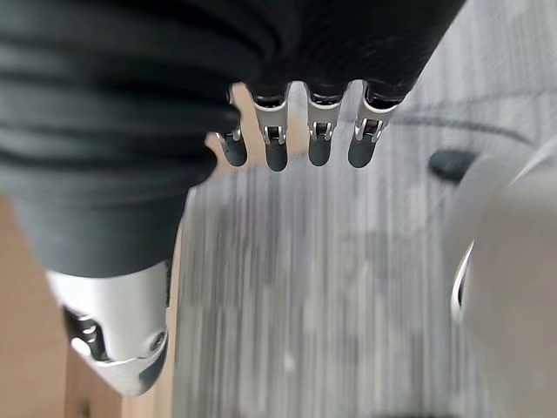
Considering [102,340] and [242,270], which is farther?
[242,270]

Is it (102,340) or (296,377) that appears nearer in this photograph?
(102,340)

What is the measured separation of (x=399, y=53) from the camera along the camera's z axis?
0.229 feet

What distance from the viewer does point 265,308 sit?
2.186ft

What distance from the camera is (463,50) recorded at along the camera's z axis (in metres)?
0.563

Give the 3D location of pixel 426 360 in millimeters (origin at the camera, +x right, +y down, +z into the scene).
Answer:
(311, 267, 528)

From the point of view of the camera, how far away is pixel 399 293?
56.0 cm

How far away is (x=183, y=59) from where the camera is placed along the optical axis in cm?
4.1

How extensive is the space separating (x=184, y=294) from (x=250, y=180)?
367 millimetres

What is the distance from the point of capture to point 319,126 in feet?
0.515

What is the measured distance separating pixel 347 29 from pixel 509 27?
0.750 m

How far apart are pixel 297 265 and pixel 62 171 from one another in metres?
0.629

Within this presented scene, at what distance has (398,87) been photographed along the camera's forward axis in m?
0.095

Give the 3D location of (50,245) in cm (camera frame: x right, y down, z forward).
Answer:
(-3.3, 0.3, 4.1)

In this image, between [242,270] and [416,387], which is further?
[242,270]

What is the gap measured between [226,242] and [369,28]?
0.690m

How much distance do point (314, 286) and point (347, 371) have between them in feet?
0.608

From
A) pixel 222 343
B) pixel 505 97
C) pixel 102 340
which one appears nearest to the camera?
pixel 102 340

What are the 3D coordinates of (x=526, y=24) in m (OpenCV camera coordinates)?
(0.514, -0.389, 0.520)

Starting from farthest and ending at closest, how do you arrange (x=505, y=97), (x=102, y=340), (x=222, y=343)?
(x=222, y=343), (x=505, y=97), (x=102, y=340)

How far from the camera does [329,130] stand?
162mm

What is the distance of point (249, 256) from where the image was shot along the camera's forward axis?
0.700 m

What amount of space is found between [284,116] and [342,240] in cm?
51.2
